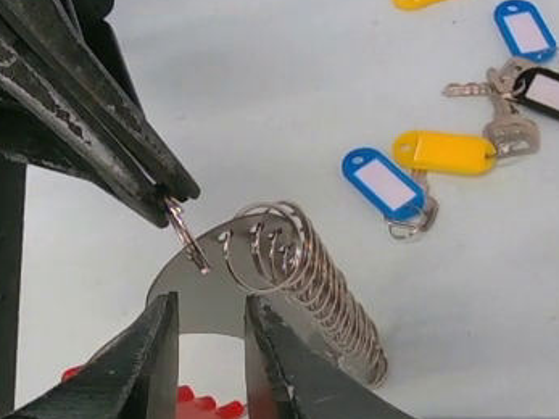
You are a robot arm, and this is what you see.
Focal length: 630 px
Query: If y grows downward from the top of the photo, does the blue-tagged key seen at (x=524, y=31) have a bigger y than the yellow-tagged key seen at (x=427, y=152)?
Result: no
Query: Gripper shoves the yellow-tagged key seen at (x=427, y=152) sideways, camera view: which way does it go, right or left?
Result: right
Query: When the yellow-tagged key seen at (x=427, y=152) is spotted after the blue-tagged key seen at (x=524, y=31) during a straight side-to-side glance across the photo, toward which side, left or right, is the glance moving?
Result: left
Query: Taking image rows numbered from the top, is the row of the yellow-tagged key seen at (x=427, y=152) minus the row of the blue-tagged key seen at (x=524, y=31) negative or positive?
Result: positive
